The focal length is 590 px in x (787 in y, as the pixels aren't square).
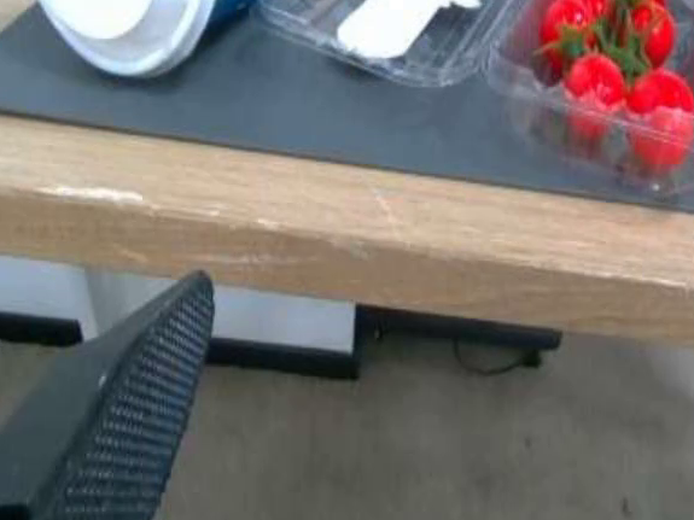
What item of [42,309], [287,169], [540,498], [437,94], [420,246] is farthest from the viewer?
[42,309]

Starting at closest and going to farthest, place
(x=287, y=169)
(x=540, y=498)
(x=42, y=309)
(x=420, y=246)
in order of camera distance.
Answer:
1. (x=420, y=246)
2. (x=287, y=169)
3. (x=540, y=498)
4. (x=42, y=309)

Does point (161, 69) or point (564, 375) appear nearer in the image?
point (161, 69)

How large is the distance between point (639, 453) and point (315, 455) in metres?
0.592

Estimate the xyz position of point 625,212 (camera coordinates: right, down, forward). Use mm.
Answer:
(101, -12, 202)

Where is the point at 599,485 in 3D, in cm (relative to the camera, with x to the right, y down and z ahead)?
(44.2, 29.7, 99.2)

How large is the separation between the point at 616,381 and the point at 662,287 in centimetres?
108.3

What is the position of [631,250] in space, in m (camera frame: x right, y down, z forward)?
(0.096, -0.002, 0.188)

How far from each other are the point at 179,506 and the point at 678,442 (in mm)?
891

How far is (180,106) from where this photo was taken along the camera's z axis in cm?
22.5

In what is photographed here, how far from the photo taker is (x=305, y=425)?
1.040 metres

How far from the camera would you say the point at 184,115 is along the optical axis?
0.726 feet

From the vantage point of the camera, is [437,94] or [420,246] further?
[437,94]

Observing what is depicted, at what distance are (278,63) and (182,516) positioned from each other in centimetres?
78.2

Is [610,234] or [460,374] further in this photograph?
[460,374]

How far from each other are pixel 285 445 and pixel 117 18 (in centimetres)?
84.8

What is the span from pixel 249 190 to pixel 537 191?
4.01 inches

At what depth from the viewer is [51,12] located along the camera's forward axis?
227 mm

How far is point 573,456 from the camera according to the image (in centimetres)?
102.6

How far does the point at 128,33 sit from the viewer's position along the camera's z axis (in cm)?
21.7

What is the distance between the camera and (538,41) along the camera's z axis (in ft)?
0.876

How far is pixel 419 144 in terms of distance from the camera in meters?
0.221

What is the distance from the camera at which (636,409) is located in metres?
1.104
